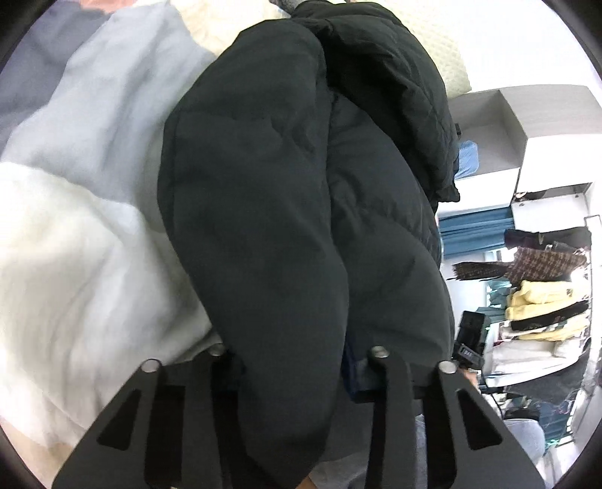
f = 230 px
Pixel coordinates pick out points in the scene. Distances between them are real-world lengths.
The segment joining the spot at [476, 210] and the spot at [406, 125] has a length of 215.6 cm.
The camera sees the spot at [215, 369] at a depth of 7.0 cm.
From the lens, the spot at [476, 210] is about 170.5 cm away.
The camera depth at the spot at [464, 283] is 177.2 cm.
